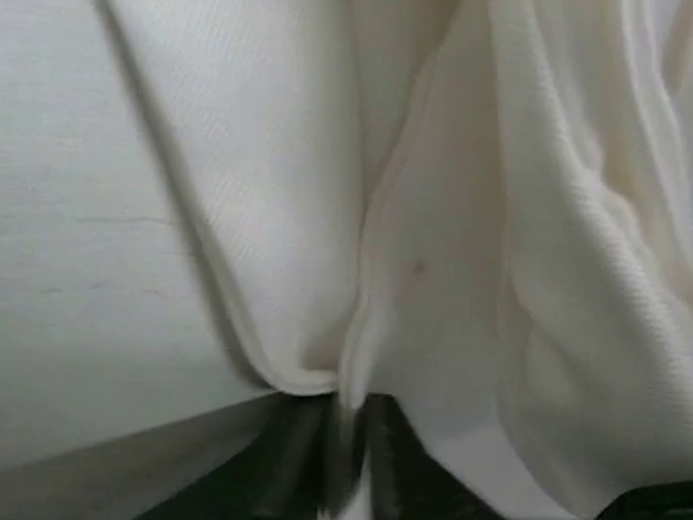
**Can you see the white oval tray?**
No.

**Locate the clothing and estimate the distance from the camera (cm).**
x=571, y=152, 13.1 cm

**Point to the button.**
I can't see the button here.

